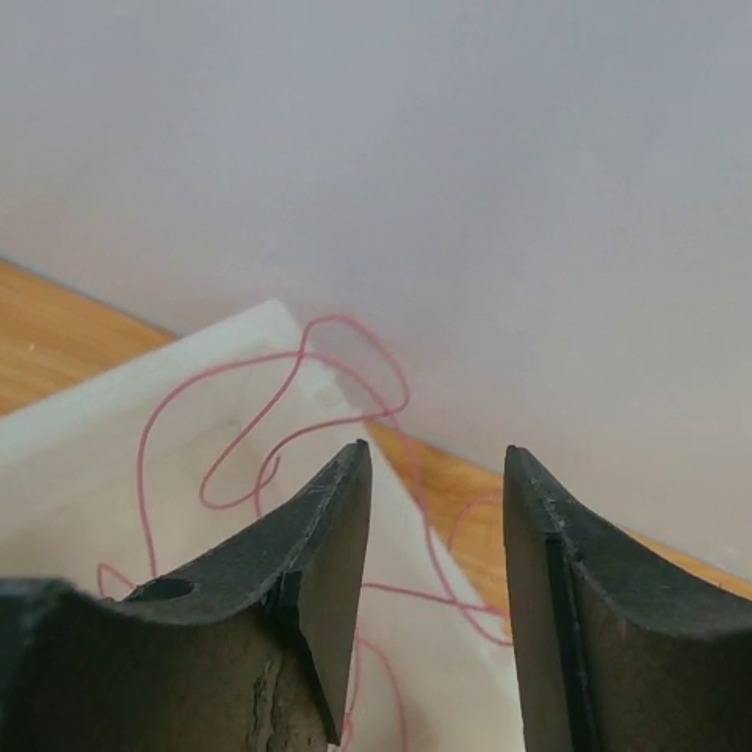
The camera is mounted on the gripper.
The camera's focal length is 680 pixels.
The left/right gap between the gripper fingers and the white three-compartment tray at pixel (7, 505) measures 11.4 centimetres to the left.
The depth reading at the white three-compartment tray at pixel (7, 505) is 17.8 centimetres.
